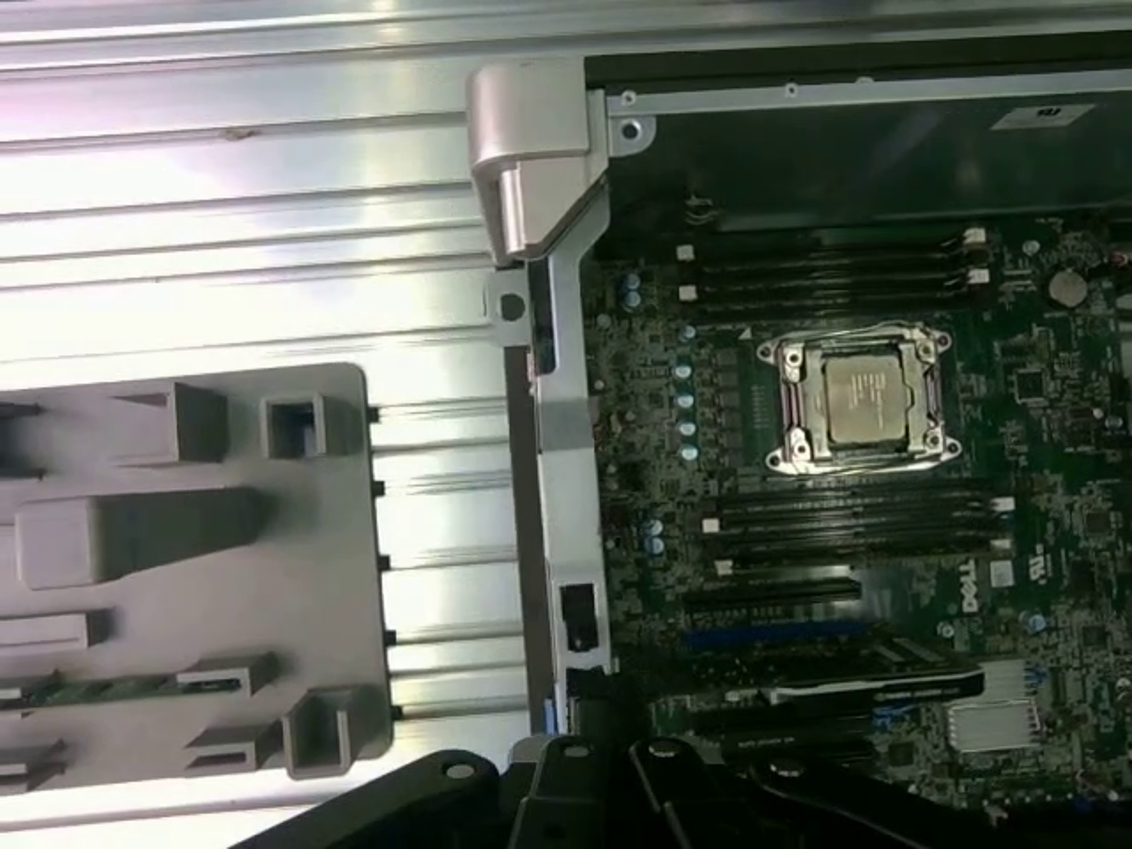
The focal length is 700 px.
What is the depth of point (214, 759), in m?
0.344
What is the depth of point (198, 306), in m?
0.375
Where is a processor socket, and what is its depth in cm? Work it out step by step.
Pixel: (862, 390)
Opposite edges: (783, 406), (942, 393)
Apparent size = √((942 - 783)² + (406 - 393)²) = 160 px
Actual size ≈ 8.3 cm
Depth = focal length · actual size / apparent size = 700 · 8.3 / 160 = 36.3 cm
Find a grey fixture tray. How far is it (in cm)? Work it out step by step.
Pixel: (190, 584)
Opposite edges: (177, 379), (196, 773)
Apparent size = √((196 - 177)² + (773 - 379)²) = 394 px
Actual size ≈ 19.2 cm
Depth = focal length · actual size / apparent size = 700 · 19.2 / 394 = 34.1 cm
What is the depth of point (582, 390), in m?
0.222
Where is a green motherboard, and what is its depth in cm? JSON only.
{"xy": [902, 602], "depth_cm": 35.8}
